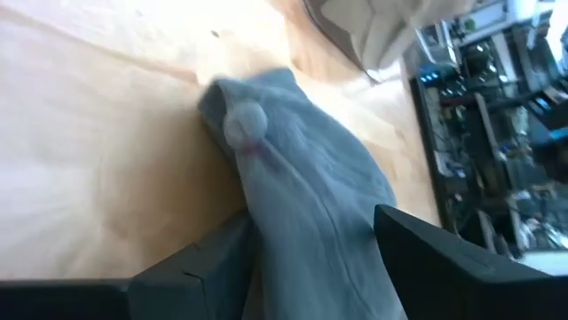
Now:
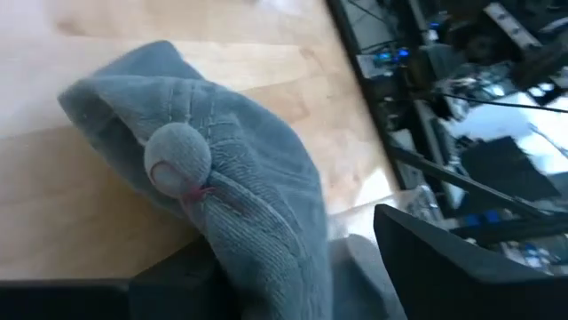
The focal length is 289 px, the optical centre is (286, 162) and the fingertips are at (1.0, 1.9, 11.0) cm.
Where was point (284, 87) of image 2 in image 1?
[383, 150]
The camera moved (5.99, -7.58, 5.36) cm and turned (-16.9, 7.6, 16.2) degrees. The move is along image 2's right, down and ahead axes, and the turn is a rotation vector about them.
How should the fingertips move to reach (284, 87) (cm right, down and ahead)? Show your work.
Match in image 1: (383, 150)
Lens distortion: small
Corrected for the turn = (383, 150) rotated by (16.9, -7.6, -16.2) degrees = (328, 41)
Disparity in y = 41 − 87 = -46 px
Pixels from centre = 41 − 162 = -121 px
Depth = (focal length × move down − pixels from centre × move ahead) ÷ disparity = (289 × (-7.58) − (-121) × 5.36) ÷ (-46) = (-2190.62 − (-648.56)) ÷ (-46) = -1542.06 ÷ (-46) = 33.5 cm
Right of the camera = (x − centre x) × depth ÷ focal length = (284 − 286) × 33.5 ÷ 289 = -0.2 cm
Down from the camera = (y − centre y) × depth ÷ focal length = (87 − 162) × 33.5 ÷ 289 = -8.7 cm
From the fingertips = (right, down, depth) − fingertips = (-0.2, -8.7, 33.5) − (1.0, 1.9, 11.0) = (-1.2, -10.6, 22.5) cm
Would closing now pinch that exact spot? no
